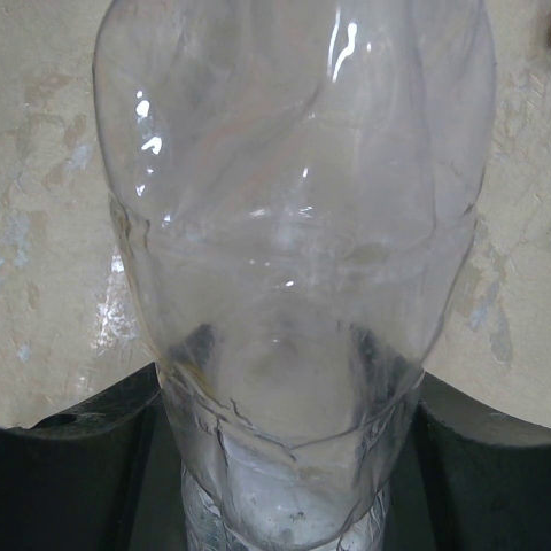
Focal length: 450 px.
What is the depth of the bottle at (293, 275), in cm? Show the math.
True size ≈ 18.3 cm
Endpoints: (127, 275), (455, 275)
Apparent size = 455 - 127 = 328 px
Distance from the camera = focal length * true size / apparent size = 450 * 18.3 / 328 = 25.1 cm
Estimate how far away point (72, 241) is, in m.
0.239
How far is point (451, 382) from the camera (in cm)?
26.4
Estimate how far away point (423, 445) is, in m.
0.074
